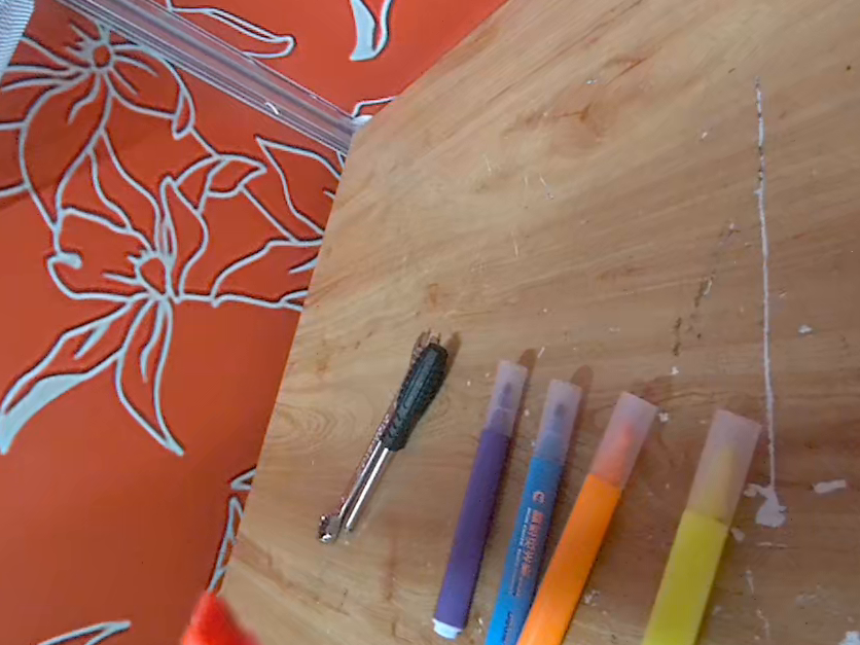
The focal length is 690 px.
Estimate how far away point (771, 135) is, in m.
0.286
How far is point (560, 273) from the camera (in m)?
0.380
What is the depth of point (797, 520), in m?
0.224
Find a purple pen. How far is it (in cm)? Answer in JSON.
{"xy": [492, 451], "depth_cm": 36.3}
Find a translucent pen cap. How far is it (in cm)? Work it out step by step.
Location: (732, 433)
Opposite edges: (708, 515), (739, 415)
Size in the image = √((739 - 708)² + (515 - 415)²) = 105 px
True size ≈ 3.5 cm
Depth = focal length · true size / size in the image = 690 · 3.5 / 105 = 23.0 cm
